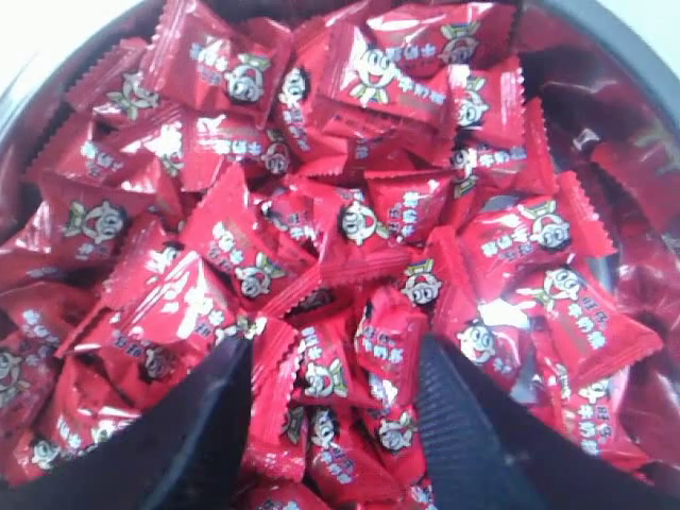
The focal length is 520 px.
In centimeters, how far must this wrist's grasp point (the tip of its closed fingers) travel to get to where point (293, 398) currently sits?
4.0

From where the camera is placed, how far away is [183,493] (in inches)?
2.75

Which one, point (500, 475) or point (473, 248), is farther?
point (473, 248)

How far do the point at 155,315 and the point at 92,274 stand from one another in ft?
0.091

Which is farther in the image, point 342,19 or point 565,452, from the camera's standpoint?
point 342,19

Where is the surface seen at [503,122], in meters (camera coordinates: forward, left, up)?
(0.155, -0.049, 0.032)

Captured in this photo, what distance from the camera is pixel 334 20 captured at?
0.507 feet

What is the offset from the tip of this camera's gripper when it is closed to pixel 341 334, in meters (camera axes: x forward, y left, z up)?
(0.042, -0.002, 0.000)

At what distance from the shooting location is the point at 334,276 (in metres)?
0.148

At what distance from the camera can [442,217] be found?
168mm

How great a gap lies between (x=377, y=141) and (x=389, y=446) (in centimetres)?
9.2

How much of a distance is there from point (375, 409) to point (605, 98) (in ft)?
0.372

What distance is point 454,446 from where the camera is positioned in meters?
0.091

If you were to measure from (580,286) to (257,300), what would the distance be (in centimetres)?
9.8

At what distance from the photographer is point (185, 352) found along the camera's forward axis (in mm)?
153

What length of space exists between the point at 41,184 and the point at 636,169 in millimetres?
168

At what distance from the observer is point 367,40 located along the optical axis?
149mm

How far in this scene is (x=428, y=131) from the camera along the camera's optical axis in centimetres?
15.4

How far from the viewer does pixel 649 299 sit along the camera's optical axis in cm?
16.5

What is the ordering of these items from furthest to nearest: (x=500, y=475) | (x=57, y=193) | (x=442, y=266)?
1. (x=442, y=266)
2. (x=57, y=193)
3. (x=500, y=475)

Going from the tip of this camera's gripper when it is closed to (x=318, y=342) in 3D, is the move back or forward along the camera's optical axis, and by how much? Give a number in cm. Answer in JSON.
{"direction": "forward", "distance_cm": 3.7}

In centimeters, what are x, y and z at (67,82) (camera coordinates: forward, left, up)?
(15.3, 7.8, 4.4)

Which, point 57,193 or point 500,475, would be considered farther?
point 57,193

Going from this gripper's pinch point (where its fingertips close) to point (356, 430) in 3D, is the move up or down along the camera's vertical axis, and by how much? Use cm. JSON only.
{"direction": "down", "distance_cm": 3.0}

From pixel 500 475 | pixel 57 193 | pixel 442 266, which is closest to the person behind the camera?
pixel 500 475

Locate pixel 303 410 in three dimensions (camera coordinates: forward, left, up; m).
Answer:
(0.161, 0.011, -0.055)
